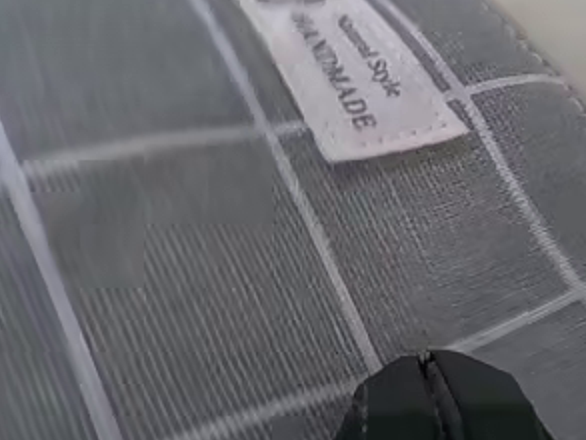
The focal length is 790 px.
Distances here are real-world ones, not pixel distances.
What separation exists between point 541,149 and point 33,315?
3.07 inches

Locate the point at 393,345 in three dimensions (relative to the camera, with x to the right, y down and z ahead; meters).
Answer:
(0.013, 0.016, 0.101)

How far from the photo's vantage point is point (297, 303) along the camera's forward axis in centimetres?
10.3

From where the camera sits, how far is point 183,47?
12.4 centimetres

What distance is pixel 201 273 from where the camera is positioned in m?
0.10

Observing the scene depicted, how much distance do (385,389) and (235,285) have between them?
0.104 ft

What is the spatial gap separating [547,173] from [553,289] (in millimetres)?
20

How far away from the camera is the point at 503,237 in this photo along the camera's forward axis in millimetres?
113

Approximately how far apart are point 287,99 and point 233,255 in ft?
0.10

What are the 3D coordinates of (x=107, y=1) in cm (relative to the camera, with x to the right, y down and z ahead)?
(-2.7, -3.2, 12.7)

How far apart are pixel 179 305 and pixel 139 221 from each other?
0.043ft

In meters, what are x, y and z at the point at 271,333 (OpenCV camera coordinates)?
(-0.003, 0.014, 0.100)

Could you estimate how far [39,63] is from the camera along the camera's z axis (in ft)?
0.39

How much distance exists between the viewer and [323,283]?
0.11 metres

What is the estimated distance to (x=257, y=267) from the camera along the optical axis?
10.5 centimetres

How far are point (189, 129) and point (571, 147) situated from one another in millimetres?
60

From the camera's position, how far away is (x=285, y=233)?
0.11 metres

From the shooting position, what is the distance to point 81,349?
0.09 meters
